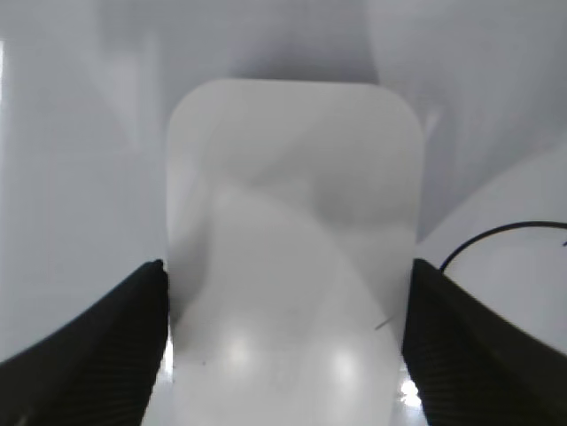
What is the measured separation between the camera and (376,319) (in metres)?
0.115

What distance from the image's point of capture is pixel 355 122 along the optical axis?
0.351 feet

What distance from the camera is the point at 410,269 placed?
110 mm

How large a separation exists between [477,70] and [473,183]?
0.033m

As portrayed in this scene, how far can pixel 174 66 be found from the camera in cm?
12.2

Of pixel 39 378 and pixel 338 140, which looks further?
pixel 338 140

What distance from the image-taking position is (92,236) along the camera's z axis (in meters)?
0.140

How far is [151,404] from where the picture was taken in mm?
162

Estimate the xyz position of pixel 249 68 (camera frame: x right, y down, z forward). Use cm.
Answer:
(-1.0, -3.6, 12.2)

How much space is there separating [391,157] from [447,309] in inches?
1.53

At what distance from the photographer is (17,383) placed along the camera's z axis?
6.7 centimetres

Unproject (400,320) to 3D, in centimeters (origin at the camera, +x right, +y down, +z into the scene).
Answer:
(3.0, 3.2, 11.4)

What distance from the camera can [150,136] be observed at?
129 millimetres

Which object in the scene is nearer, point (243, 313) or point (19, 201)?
point (243, 313)

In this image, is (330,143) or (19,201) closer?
(330,143)

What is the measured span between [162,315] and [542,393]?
86 mm

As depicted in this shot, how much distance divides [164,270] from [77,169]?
44 mm

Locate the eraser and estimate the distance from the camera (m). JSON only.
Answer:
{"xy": [292, 249], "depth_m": 0.112}
